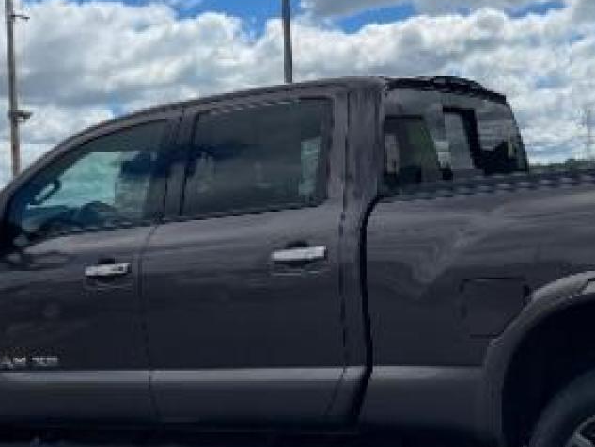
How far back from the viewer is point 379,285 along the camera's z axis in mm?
4538

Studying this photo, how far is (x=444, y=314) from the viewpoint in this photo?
14.4 feet

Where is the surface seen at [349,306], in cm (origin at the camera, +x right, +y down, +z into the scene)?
(20, 32, 461)

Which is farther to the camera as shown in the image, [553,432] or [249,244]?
[249,244]

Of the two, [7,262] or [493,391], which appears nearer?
[493,391]

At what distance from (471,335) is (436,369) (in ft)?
0.65

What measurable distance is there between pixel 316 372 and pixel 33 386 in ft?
5.05

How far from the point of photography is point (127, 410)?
527 centimetres

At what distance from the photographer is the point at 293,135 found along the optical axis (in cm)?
508

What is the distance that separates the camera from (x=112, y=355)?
5.30 m

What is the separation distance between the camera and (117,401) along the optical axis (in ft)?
17.4

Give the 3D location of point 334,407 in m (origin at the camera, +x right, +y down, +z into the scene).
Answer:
(0.15, 0.72, 4.67)

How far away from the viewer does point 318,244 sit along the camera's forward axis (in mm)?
4725

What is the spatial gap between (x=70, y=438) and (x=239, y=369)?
1.21 metres

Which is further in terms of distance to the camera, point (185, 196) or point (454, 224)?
point (185, 196)

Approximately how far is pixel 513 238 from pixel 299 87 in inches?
54.1

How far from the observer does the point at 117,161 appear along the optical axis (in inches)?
222

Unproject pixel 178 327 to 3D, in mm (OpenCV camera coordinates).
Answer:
(-497, 434, 5083)

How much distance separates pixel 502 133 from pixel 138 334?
80.9 inches

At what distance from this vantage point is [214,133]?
537 centimetres

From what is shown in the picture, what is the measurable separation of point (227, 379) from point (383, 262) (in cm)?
88
